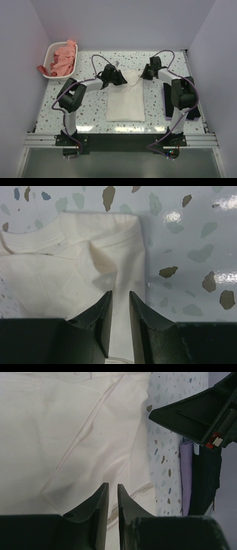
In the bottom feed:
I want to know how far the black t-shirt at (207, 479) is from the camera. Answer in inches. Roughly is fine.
Its depth is about 14 inches.

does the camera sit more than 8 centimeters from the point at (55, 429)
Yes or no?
yes

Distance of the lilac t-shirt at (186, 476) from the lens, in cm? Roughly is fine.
Somewhere near 37 centimeters.

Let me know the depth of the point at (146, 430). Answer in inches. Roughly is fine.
The depth is 10 inches.

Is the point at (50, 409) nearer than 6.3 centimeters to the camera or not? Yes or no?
no

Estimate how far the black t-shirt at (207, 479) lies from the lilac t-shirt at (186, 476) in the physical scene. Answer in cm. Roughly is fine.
Roughly 5 centimeters.

